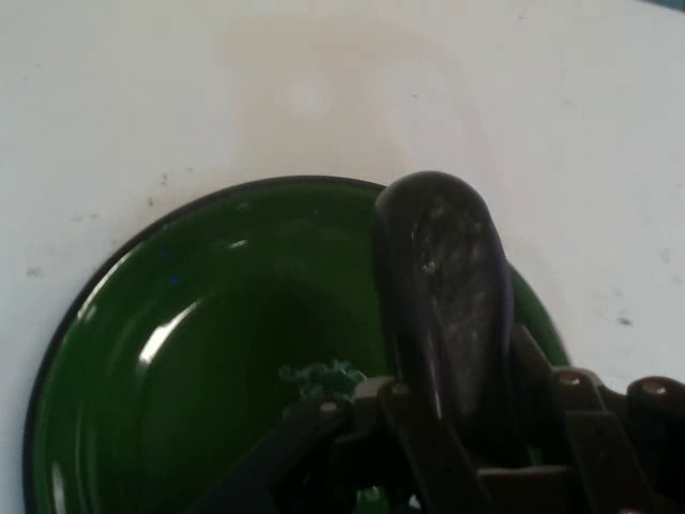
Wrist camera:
In this image, the depth of the green plate at [162, 353] is roughly 28.6 centimetres.
Of the two, the dark purple eggplant at [445, 290] and the point at [208, 248], the farther is the point at [208, 248].
Measured from the camera, the point at [483, 73] is 38.9 centimetres away.
The distance from the camera to the point at [163, 47] is 35.7 centimetres.
Of the two, the point at [45, 441] and the point at [211, 334], the one nearest the camera is the point at [45, 441].
